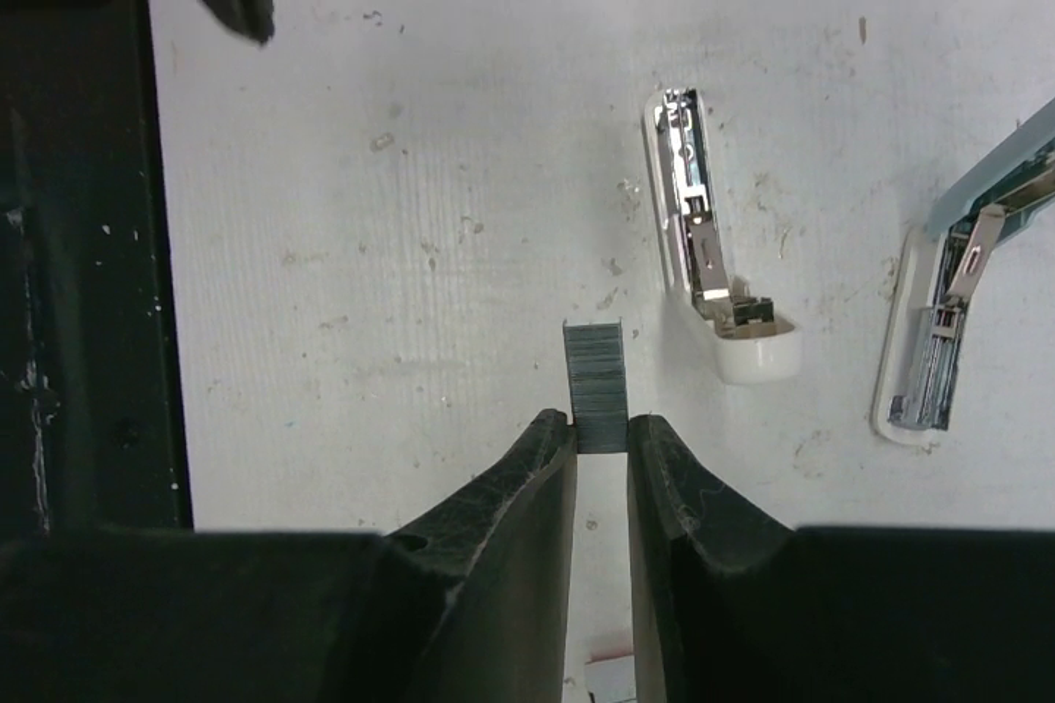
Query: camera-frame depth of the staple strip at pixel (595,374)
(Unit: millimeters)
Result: 140 millimeters
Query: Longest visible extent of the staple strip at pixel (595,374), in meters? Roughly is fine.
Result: 0.03 meters
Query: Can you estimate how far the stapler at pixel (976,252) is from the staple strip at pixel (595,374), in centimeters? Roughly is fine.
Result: 21 centimeters
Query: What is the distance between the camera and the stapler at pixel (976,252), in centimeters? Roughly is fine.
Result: 27 centimeters
